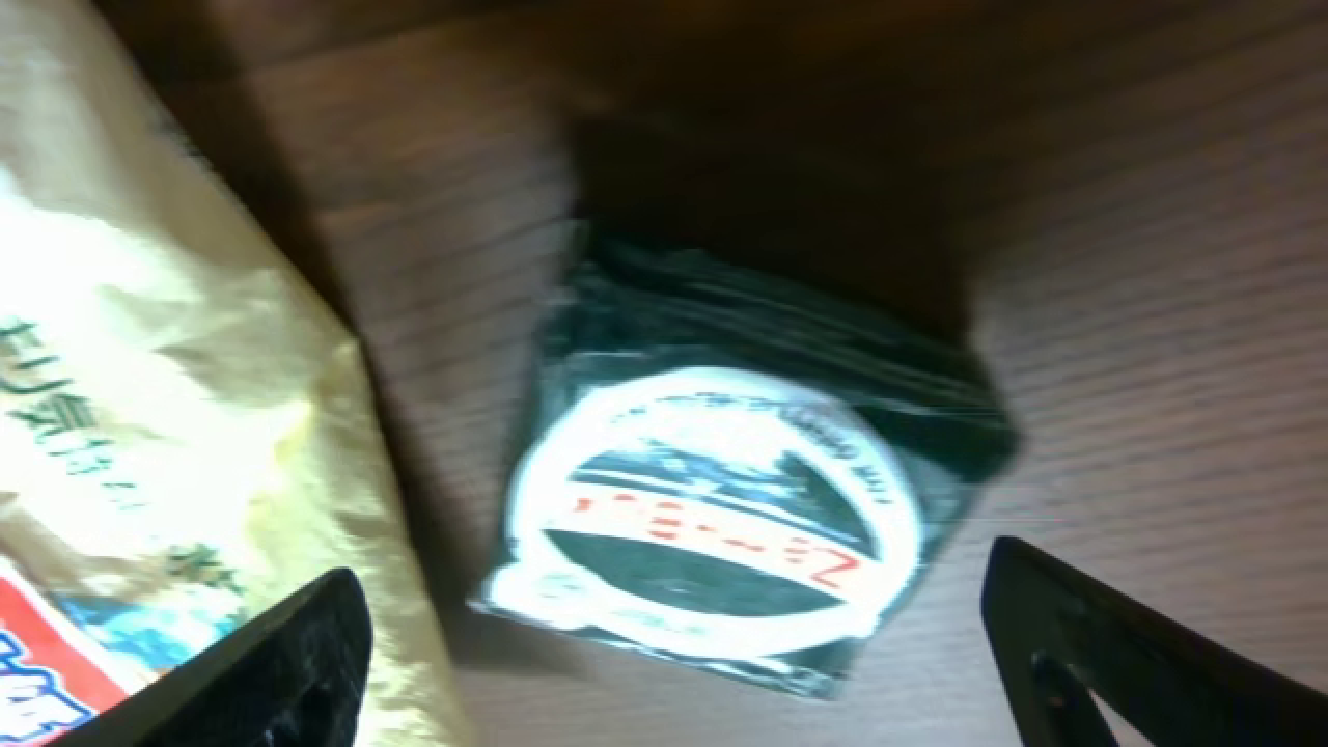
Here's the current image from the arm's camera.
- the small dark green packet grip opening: 5.8 cm.
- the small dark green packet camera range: 8.5 cm.
